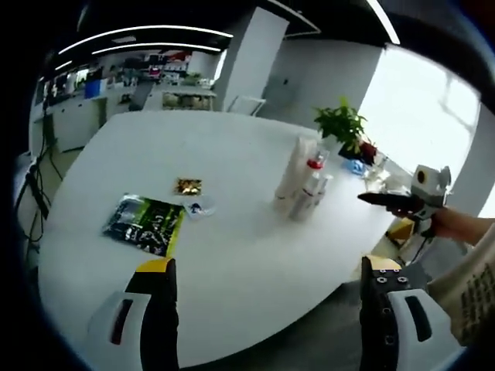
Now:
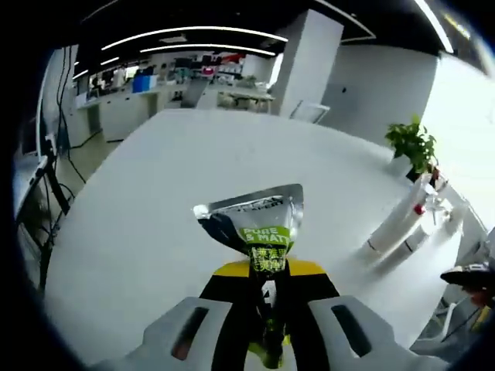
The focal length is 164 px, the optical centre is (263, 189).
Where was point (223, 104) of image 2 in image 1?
[169, 103]
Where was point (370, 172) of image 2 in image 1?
hidden
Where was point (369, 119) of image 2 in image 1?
[309, 107]
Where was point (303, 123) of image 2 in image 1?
[241, 115]
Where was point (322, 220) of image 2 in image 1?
[241, 184]
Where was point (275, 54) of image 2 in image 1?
[221, 50]
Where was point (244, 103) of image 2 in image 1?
[189, 100]
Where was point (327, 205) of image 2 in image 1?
[247, 175]
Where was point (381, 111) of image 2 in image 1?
[321, 100]
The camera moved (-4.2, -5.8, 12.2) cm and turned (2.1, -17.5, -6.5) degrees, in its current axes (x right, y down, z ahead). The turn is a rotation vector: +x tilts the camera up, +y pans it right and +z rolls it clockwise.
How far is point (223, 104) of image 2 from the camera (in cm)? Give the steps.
Match in image 1: (169, 103)
Lens distortion: too large to triangulate
Estimated depth ≈ 372.3 cm
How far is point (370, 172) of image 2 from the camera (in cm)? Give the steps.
Match in image 1: hidden, so can't triangulate
Estimated depth ≈ 58.9 cm
